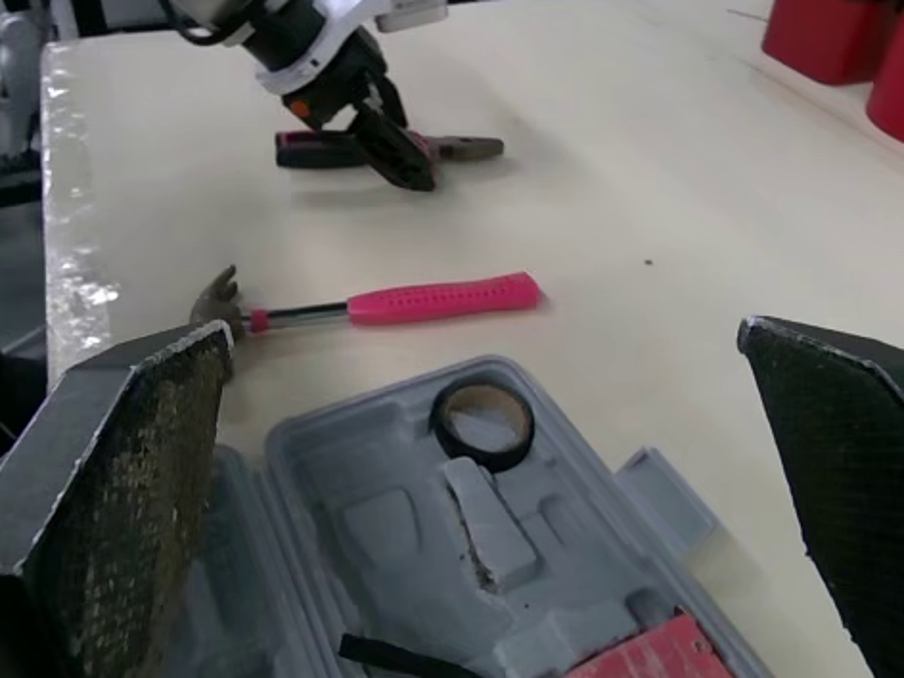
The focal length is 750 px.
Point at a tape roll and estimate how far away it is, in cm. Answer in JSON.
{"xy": [475, 395], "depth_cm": 33.1}
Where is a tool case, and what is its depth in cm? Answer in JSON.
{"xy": [514, 575], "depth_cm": 26.6}
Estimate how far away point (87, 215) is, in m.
0.455
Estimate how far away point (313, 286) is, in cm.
40.2
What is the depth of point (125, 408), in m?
0.069
